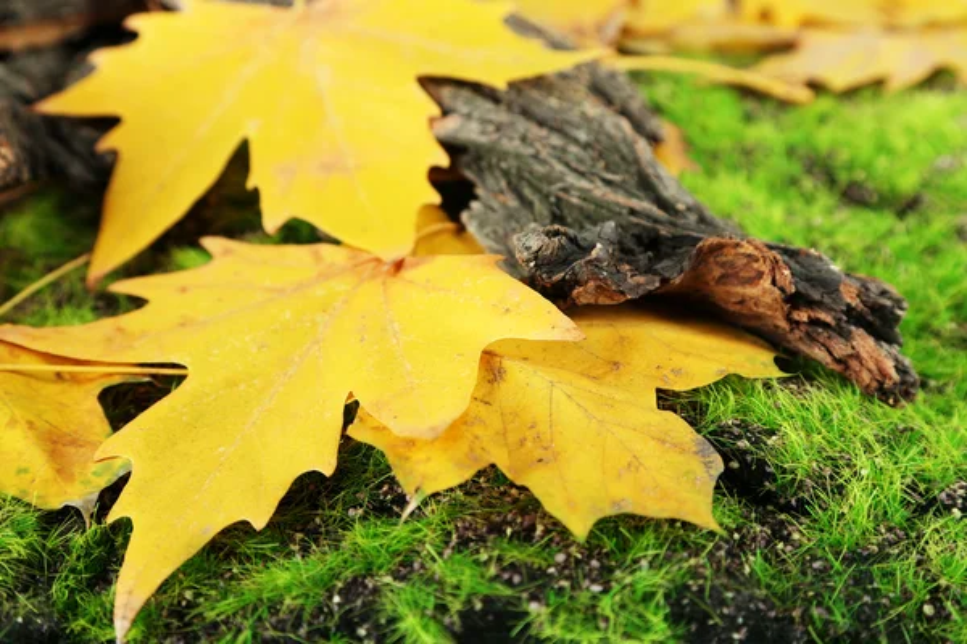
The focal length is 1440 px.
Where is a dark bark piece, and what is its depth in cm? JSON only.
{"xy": [645, 224], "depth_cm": 44.2}
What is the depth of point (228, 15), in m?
0.509
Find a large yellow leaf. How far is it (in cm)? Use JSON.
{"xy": [589, 417], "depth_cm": 38.7}
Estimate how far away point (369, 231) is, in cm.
44.4
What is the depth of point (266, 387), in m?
0.404
